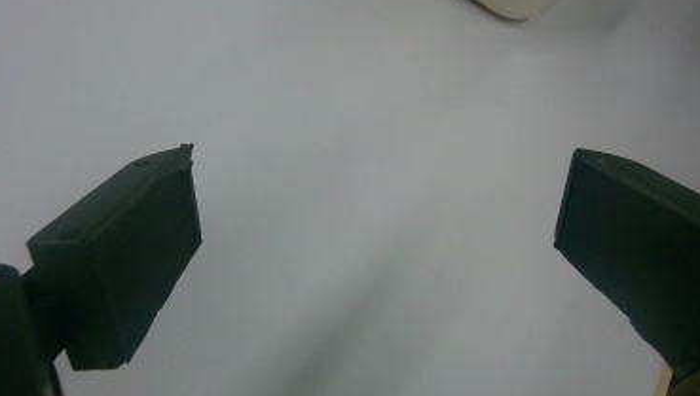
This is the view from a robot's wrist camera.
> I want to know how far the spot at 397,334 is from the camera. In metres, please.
0.172 metres
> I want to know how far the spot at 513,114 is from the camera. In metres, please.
0.252 metres
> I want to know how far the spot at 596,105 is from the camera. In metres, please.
0.270 metres
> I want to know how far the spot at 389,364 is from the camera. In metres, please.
0.165 metres
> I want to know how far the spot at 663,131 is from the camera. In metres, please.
0.268 metres
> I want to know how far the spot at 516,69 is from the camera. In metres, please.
0.275 metres
